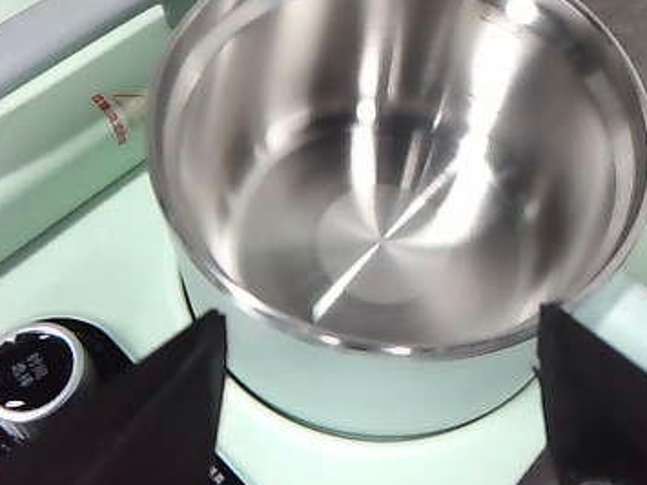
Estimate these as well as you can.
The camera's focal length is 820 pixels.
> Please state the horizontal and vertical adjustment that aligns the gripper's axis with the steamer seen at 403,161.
9 millimetres to the right / 55 millimetres down
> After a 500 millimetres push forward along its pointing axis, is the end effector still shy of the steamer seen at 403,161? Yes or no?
no
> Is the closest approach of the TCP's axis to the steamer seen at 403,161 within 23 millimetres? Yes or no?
no
